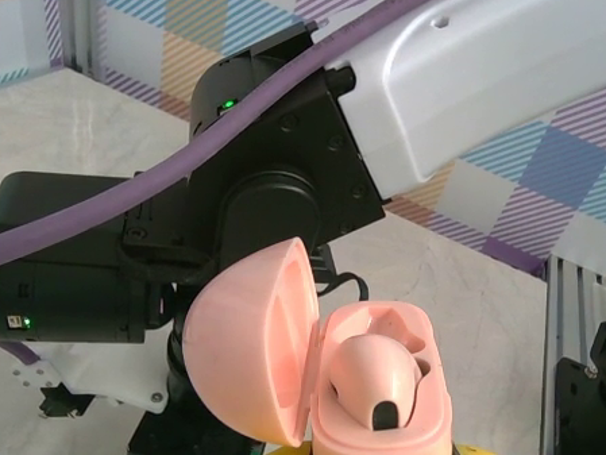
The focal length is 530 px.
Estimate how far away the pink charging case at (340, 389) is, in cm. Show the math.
Actual span ≈ 3.3 cm
Opposite edges: (285, 445), (420, 310)
Span in the image = √((420 - 285)² + (445 - 310)²) = 191 px
Distance = focal length · actual span / span in the image = 530 · 3.3 / 191 = 9.2 cm
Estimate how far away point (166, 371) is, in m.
0.291
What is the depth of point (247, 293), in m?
0.090
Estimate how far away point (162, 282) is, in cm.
21.9
